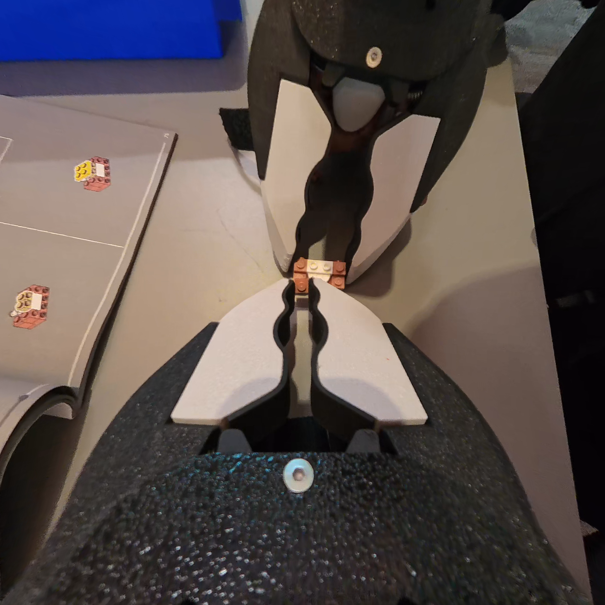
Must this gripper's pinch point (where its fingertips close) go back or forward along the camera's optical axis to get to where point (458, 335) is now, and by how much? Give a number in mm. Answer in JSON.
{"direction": "forward", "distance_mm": 28}

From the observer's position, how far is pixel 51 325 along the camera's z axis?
5.78 inches

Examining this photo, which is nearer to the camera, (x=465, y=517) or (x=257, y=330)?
(x=465, y=517)

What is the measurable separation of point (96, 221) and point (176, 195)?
53mm

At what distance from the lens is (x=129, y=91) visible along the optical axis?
19.1 cm

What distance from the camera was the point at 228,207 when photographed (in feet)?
0.583

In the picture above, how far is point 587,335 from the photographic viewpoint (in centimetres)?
16.4

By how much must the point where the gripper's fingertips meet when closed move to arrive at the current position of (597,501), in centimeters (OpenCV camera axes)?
(22.7, 16.4, 5.2)

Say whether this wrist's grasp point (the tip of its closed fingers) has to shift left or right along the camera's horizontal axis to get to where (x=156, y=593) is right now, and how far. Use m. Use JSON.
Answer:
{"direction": "left", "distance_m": 0.020}

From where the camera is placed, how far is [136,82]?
7.60 inches

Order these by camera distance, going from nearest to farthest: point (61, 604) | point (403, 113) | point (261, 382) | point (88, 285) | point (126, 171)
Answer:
point (61, 604) < point (261, 382) < point (403, 113) < point (88, 285) < point (126, 171)

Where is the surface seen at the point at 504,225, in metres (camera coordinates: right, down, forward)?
(0.152, -0.058, 0.191)

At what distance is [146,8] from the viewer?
0.165 m

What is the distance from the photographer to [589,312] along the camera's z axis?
16.3 centimetres

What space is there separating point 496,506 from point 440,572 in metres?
0.019

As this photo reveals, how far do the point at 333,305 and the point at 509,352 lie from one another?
0.483 feet

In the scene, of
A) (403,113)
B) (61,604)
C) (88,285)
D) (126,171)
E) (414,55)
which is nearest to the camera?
(61,604)

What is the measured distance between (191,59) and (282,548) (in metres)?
0.295

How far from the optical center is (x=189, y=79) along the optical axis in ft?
0.647

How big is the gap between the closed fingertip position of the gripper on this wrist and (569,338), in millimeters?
190

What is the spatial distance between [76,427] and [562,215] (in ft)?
1.109

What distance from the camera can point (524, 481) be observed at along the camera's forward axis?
154 millimetres

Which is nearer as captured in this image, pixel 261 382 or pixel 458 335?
pixel 261 382

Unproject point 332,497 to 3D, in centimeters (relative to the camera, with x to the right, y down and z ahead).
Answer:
(0.5, 3.5, 4.6)

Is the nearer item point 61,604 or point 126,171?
point 61,604

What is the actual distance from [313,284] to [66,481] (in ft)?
0.558

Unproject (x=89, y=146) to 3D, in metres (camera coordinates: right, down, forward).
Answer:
(-0.149, -0.109, 0.177)
